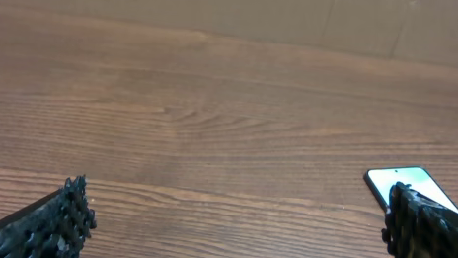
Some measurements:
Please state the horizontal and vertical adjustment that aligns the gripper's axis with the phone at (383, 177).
You'd move 15.4 cm right and 16.5 cm down.
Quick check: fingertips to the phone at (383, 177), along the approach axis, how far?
19.7 cm from the fingertips.
